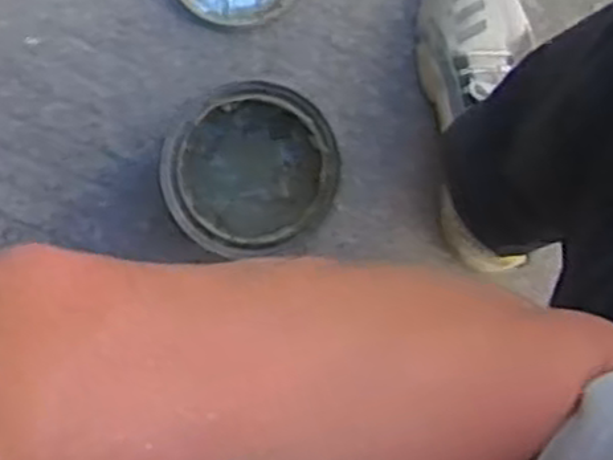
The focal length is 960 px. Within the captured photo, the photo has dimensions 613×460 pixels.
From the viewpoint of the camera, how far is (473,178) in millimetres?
710

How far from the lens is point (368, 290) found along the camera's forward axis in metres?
0.300

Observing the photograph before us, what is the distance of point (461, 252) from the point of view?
2.709 ft

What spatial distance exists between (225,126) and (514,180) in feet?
0.884

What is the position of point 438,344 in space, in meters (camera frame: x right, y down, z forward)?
(0.042, 0.036, 0.308)

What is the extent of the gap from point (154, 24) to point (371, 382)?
22.06 inches

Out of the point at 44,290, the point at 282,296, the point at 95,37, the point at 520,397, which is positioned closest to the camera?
the point at 44,290

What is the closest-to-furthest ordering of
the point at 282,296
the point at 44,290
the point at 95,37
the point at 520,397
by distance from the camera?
the point at 44,290
the point at 282,296
the point at 520,397
the point at 95,37

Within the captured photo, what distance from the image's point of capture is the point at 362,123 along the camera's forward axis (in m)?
0.818

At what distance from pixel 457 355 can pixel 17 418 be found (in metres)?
0.153

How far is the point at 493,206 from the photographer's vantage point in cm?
69.4

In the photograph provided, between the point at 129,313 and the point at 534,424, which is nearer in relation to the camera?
the point at 129,313

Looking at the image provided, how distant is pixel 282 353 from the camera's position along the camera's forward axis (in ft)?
0.897

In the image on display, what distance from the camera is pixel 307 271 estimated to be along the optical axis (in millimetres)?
291

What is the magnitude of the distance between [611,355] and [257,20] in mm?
526

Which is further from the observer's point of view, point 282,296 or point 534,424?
point 534,424

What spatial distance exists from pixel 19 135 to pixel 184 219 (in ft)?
0.527

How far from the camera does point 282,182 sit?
0.807 meters

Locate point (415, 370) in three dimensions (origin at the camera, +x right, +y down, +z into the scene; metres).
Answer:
(0.034, 0.043, 0.303)

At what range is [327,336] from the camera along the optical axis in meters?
0.286

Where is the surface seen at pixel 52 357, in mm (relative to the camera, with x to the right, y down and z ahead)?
(-57, 28, 219)

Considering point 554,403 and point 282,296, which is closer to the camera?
point 282,296

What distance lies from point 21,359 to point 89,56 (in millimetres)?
600
